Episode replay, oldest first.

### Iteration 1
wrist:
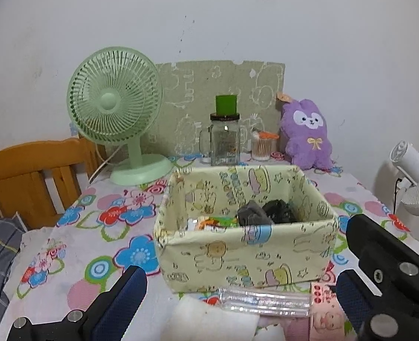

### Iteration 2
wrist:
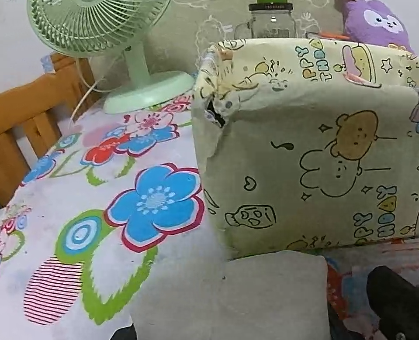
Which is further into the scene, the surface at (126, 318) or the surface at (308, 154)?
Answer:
The surface at (126, 318).
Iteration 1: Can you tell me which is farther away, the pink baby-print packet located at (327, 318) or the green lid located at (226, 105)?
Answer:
The green lid.
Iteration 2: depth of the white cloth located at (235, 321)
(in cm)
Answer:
About 8.2 centimeters.
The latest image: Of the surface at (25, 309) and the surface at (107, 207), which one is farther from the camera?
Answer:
The surface at (107, 207).
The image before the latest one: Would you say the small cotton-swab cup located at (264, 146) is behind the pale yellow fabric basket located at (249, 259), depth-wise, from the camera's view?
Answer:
Yes.
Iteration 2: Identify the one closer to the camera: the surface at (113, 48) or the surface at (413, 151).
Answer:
The surface at (413, 151).
